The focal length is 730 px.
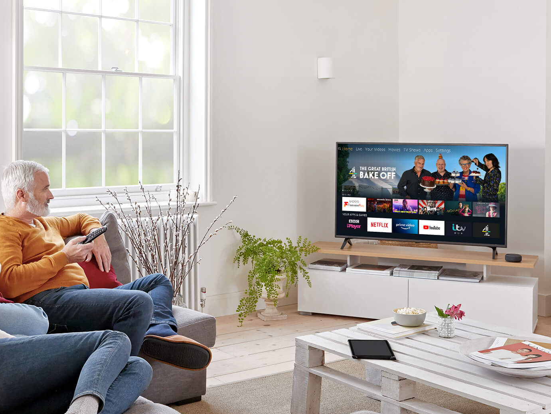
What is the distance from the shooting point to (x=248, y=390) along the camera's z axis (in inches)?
133

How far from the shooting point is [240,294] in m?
5.05

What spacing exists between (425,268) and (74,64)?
2573 millimetres

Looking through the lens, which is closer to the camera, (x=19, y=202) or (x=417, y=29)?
(x=19, y=202)

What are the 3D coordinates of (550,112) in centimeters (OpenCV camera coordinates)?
(184, -63, 494)

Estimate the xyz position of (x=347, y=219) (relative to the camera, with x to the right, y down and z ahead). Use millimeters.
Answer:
(501, 86, 5087)

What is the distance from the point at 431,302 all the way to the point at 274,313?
3.40 ft

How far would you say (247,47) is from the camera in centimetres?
497

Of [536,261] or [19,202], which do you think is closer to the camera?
[19,202]

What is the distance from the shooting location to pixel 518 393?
93.2 inches

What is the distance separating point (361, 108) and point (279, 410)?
118 inches

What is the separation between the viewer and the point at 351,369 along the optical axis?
3753 millimetres

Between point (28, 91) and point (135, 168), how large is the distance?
81cm

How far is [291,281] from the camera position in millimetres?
4880

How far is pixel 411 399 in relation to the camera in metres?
2.63

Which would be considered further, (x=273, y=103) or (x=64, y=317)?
(x=273, y=103)

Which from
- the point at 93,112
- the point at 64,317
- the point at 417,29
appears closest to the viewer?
the point at 64,317

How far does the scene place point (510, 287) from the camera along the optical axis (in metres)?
4.49

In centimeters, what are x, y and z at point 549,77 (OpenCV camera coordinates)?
(182, -86, 493)

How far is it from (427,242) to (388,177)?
1.73 feet

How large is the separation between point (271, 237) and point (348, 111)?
1.13 m

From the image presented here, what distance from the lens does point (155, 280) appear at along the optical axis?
3234 millimetres

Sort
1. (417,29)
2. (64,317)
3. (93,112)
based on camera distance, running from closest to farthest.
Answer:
(64,317), (93,112), (417,29)
